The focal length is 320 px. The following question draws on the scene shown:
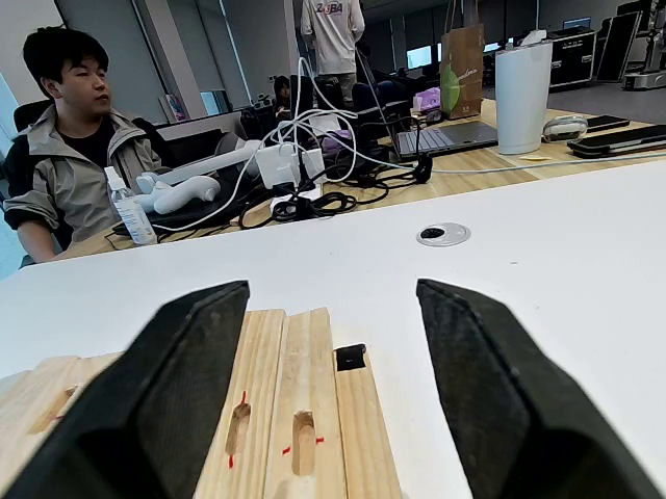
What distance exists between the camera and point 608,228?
0.300 metres

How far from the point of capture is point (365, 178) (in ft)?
2.040

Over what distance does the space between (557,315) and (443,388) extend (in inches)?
7.38

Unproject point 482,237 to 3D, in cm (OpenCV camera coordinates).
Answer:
(15.9, -3.3, 33.5)

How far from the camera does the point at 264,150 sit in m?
0.617

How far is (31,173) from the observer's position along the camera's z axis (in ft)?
2.820

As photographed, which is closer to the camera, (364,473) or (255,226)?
(364,473)

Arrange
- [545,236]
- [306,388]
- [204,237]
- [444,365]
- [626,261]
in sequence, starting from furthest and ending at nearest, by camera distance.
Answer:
[204,237] > [545,236] > [626,261] > [306,388] > [444,365]

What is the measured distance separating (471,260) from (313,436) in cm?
22.0

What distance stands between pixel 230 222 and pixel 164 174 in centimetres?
21.6

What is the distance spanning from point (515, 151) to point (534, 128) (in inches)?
1.76

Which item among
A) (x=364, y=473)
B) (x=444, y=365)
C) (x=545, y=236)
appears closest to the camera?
(x=444, y=365)

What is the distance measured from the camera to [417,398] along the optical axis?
7.41 inches

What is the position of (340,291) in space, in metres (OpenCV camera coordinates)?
(0.008, 0.022, 0.301)

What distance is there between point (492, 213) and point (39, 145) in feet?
3.711

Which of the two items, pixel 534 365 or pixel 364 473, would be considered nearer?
pixel 534 365

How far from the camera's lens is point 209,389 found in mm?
75

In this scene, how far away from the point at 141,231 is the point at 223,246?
223 mm

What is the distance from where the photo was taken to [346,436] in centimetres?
15.6

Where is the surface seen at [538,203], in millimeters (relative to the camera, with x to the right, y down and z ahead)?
(244, -77, 375)

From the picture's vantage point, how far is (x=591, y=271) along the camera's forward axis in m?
0.252

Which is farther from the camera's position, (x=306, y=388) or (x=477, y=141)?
(x=477, y=141)

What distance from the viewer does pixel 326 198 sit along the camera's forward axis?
0.516 metres
